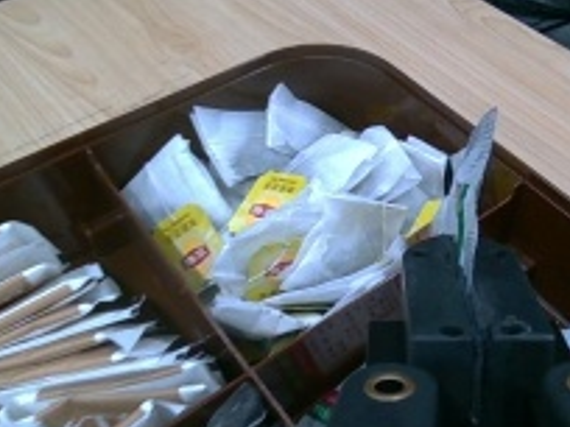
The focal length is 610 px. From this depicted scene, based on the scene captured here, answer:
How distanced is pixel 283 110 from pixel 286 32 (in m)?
0.141

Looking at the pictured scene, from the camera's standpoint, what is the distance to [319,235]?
0.232 meters

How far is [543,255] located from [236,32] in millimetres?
265

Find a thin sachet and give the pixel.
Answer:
(465,188)

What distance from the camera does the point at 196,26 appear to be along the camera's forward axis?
1.393ft

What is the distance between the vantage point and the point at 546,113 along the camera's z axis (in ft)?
1.098

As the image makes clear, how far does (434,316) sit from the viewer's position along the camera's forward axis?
81 mm

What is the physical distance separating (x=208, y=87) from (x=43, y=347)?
0.126 meters

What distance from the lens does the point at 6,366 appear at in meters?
0.218

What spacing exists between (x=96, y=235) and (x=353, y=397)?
0.776 ft

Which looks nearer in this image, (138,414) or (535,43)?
(138,414)

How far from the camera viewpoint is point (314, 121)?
0.292 metres

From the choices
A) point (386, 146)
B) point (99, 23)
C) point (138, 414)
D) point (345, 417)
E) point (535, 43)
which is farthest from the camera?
point (99, 23)

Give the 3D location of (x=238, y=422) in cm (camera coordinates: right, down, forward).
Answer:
(-1.3, 6.3, 18.6)

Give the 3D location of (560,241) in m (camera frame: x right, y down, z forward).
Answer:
(0.106, 0.011, 0.220)

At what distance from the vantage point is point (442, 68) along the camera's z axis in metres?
0.371

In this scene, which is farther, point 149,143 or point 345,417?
point 149,143

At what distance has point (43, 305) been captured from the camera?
242 millimetres
